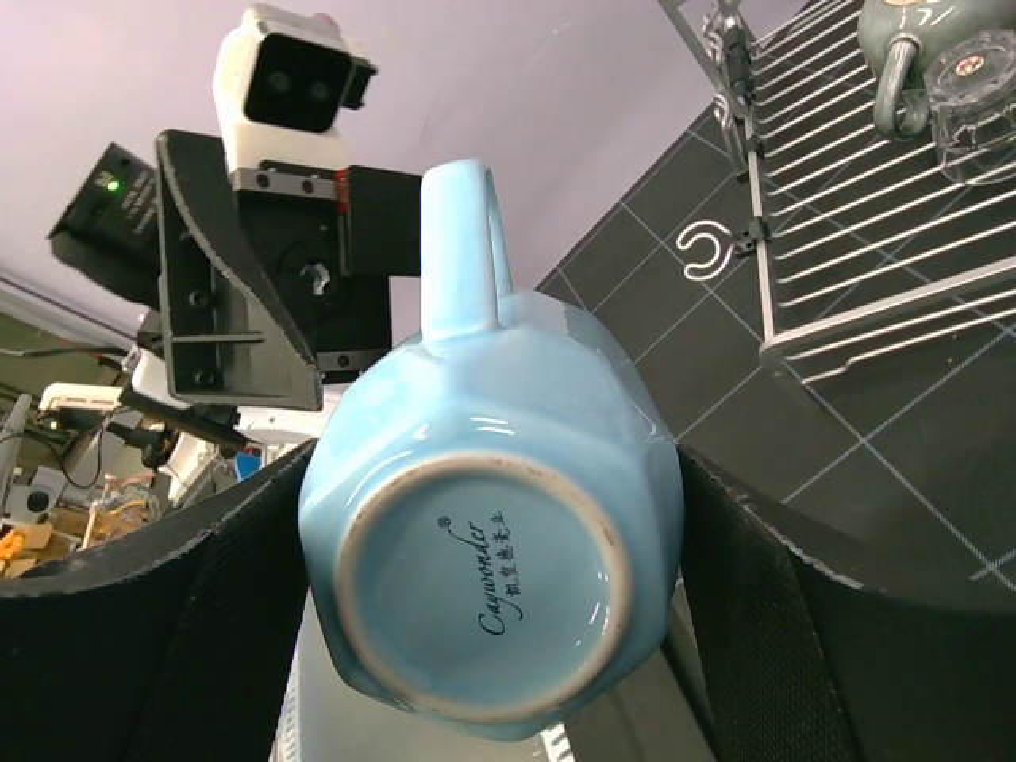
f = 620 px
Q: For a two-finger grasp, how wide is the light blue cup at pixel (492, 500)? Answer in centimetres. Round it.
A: Probably around 7 cm.
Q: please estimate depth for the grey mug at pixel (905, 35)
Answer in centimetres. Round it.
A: 39 cm.
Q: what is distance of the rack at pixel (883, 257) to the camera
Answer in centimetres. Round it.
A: It's roughly 47 cm from the lens.
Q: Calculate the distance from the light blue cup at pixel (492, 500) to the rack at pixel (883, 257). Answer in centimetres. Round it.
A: roughly 48 cm
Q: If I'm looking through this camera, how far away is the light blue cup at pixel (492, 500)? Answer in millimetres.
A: Its depth is about 97 mm.
